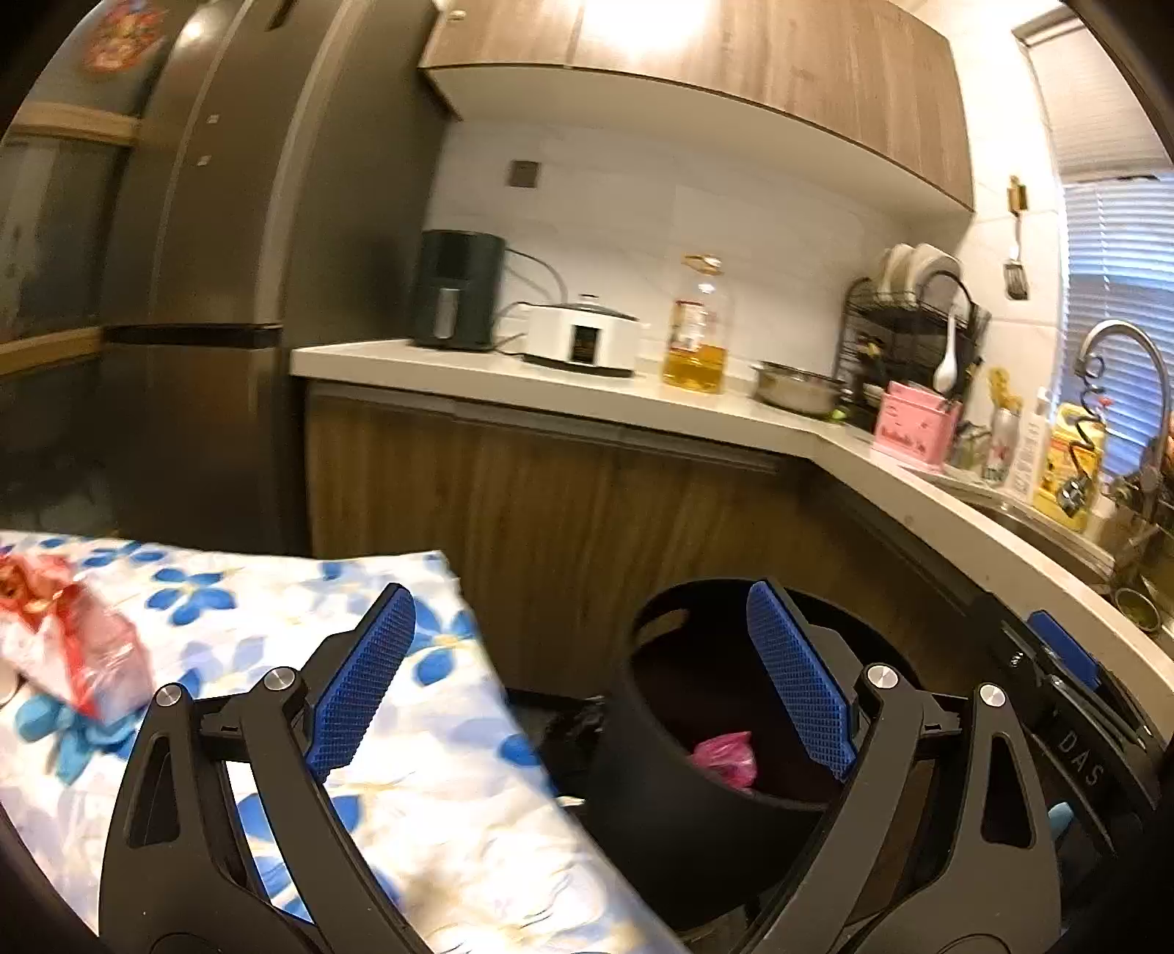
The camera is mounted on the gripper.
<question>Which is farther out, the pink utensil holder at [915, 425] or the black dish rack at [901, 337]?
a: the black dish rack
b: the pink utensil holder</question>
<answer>a</answer>
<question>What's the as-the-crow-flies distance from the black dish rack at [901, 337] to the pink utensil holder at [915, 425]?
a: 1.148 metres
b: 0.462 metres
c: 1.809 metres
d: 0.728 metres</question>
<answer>d</answer>
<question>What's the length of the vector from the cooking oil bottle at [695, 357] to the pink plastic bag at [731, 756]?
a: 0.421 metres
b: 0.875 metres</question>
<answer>b</answer>
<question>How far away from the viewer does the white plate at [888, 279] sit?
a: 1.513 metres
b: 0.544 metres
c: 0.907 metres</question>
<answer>c</answer>
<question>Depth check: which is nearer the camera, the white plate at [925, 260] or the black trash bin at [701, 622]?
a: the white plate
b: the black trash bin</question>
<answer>b</answer>
